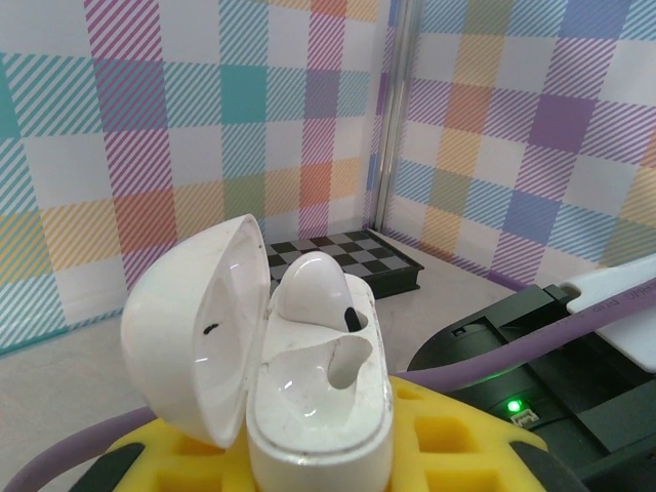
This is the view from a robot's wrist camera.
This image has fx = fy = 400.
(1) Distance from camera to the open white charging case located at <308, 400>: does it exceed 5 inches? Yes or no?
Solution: no
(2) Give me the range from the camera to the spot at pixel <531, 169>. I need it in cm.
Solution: 74.8 centimetres
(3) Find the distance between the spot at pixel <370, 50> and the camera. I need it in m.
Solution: 0.809 metres
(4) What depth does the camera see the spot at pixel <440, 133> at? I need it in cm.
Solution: 85.7 centimetres
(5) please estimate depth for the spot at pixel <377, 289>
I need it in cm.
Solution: 67.9 centimetres
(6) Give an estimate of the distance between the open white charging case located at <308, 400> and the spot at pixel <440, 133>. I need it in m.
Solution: 0.881 metres
